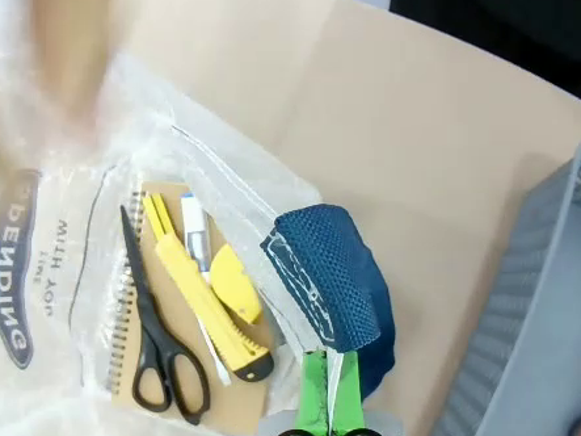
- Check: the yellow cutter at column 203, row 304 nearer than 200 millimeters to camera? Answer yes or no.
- No.
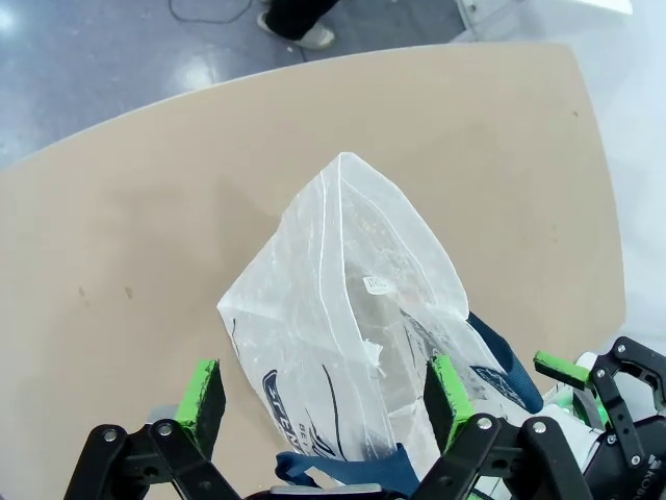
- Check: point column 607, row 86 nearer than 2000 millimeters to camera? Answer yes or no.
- Yes.
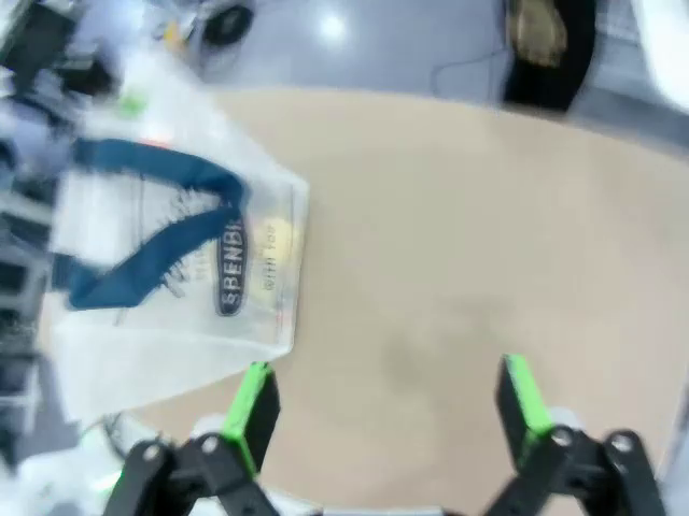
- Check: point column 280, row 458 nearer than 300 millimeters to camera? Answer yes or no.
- No.
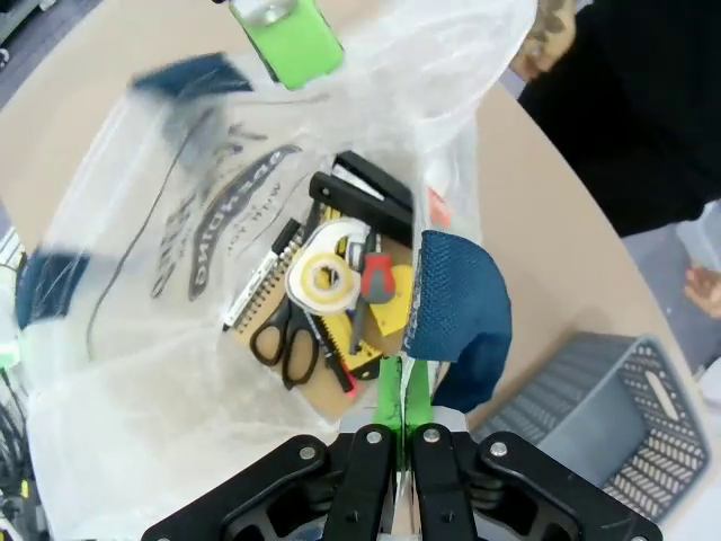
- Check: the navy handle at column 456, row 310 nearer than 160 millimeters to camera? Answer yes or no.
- Yes.
